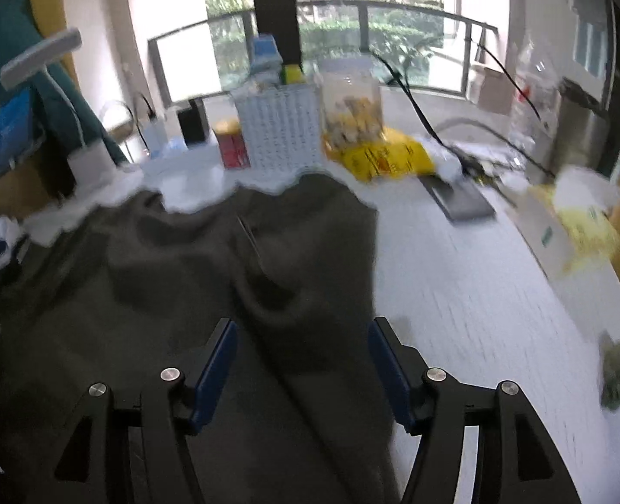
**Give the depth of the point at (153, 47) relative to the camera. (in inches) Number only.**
49.3

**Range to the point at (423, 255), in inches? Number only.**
8.5

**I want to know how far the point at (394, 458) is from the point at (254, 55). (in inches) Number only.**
16.4

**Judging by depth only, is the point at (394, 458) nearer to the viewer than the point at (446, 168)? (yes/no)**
Yes.

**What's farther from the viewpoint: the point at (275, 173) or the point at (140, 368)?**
point at (275, 173)

